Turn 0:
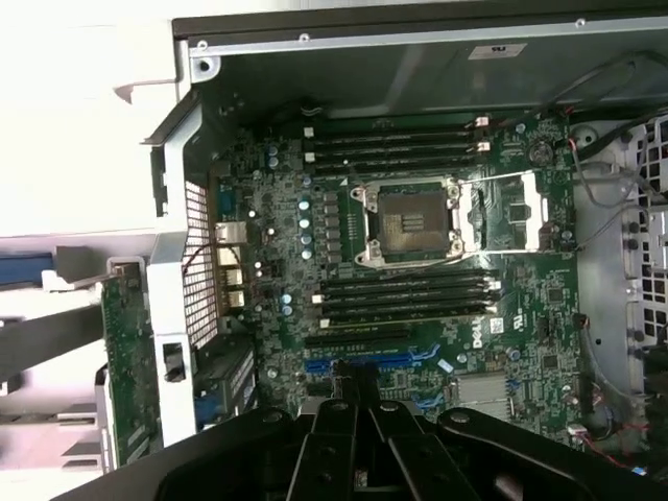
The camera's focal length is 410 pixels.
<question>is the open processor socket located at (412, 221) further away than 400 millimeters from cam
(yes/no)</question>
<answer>no</answer>
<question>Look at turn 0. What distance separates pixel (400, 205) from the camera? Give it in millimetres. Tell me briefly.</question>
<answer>About 343 millimeters from the camera.</answer>
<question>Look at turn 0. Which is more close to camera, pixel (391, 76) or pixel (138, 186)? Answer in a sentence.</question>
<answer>Pixel (391, 76) is closer.</answer>
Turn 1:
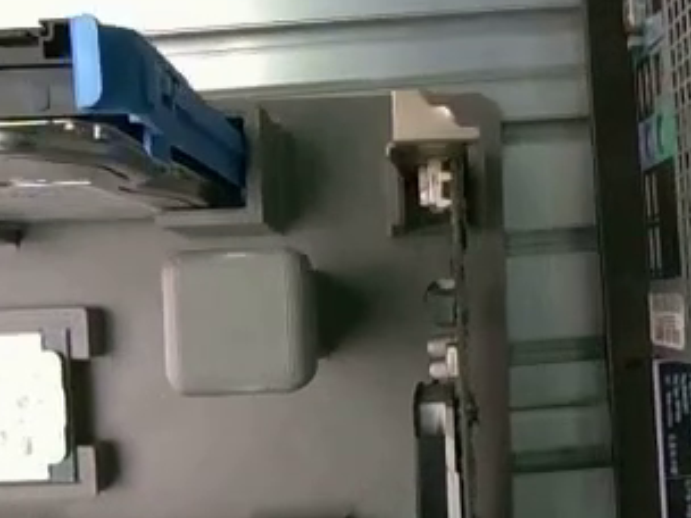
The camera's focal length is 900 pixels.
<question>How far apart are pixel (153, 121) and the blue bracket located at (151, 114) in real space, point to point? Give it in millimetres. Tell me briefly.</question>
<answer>Approximately 3 millimeters.</answer>
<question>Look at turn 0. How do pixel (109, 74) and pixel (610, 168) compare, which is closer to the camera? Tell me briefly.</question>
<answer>Pixel (109, 74), I think.</answer>
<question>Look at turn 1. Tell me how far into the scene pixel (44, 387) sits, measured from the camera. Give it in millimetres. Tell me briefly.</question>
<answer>Somewhere near 306 millimeters.</answer>
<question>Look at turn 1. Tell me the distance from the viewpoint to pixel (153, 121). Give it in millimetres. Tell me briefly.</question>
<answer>Somewhere near 182 millimeters.</answer>
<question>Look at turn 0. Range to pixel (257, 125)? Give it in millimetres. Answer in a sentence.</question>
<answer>It's about 337 millimeters away.</answer>
